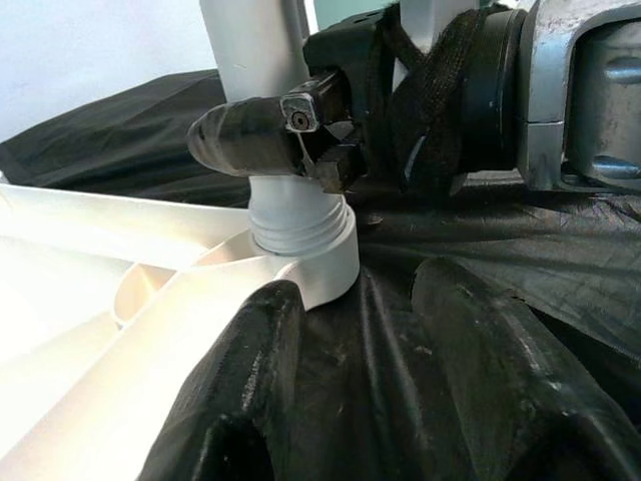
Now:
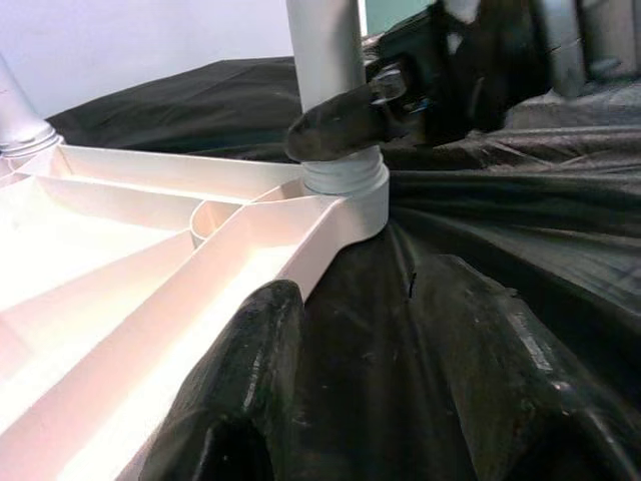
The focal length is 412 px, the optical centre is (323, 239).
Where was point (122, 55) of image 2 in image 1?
[57, 78]
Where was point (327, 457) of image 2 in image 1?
out of view
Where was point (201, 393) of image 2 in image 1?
on the gripper
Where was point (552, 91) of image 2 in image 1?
moved
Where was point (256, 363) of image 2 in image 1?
on the gripper
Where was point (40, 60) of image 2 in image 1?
out of view
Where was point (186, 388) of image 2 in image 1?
on the gripper
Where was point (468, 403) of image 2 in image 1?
on the gripper
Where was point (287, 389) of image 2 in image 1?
on the gripper
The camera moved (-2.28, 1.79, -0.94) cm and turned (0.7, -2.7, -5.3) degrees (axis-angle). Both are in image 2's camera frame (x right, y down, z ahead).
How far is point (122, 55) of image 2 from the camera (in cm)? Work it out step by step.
Same point in image 1: (57, 78)
Lens distortion: small
Corrected for the turn = (57, 78) rotated by (-0.7, 2.7, 5.3) degrees = (100, 66)
Parallax in x = 100 - 122 = -22 px
Pixels from centre = 100 - 323 = -223 px
Depth = (focal length * move right - pixels from centre * move ahead) / parallax = (412 * (-2.28) - (-223) * (-0.94)) / (-22) = (-939.36 - 209.62) / (-22) = -1148.98 / (-22) = 52.2 cm
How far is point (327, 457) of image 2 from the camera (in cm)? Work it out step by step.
Same point in image 1: out of view, so can't triangulate
Depth ~ 13.7 cm
